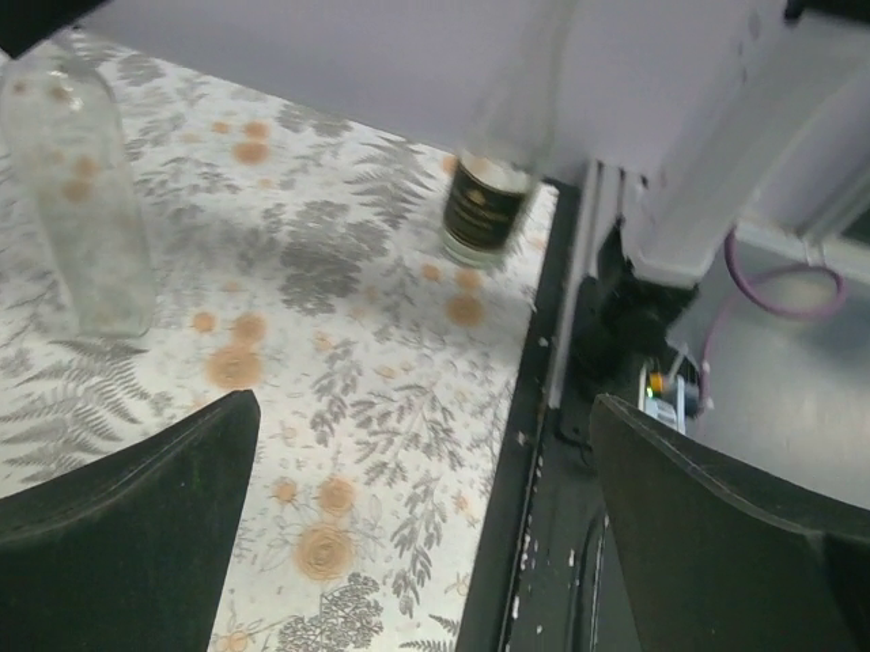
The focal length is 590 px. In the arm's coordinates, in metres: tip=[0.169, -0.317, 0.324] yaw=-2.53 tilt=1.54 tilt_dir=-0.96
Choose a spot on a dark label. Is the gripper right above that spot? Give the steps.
Dark label: pixel (481, 209)
Going straight down, the gripper lands at: (345, 644)
Offset right in the image ~ 0.085 m
Offset up in the image ~ 0.348 m
Image right, in the arm's axes = (cos(yaw), sin(yaw)) = (cos(-2.53), sin(-2.53)) = (-0.819, -0.574)
Image up, in the arm's axes = (-sin(yaw), cos(yaw)) = (0.574, -0.819)
Move = offset right * image right + offset up * image up = 0.085 * (-0.819, -0.574) + 0.348 * (0.574, -0.819) = (0.130, -0.334) m
Goal = tip + move = (0.169, -0.317) + (0.130, -0.334) = (0.299, -0.651) m
Length of the move = sqrt(0.130**2 + (-0.334)**2) = 0.358 m
Lined up (within 0.02 m)? 0.358 >= 0.02, so no
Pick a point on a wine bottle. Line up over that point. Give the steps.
Wine bottle: pixel (502, 156)
Going straight down, the gripper lands at: (345, 644)
Offset right in the image ~ 0.089 m
Offset up in the image ~ 0.354 m
Image right, in the arm's axes = (cos(yaw), sin(yaw)) = (cos(-2.53), sin(-2.53)) = (-0.819, -0.574)
Image up, in the arm's axes = (-sin(yaw), cos(yaw)) = (0.574, -0.819)
Move = offset right * image right + offset up * image up = 0.089 * (-0.819, -0.574) + 0.354 * (0.574, -0.819) = (0.130, -0.341) m
Goal = tip + move = (0.169, -0.317) + (0.130, -0.341) = (0.299, -0.658) m
Length of the move = sqrt(0.130**2 + (-0.341)**2) = 0.365 m
Lined up to begin with (within 0.02 m)? 0.365 >= 0.02, so no
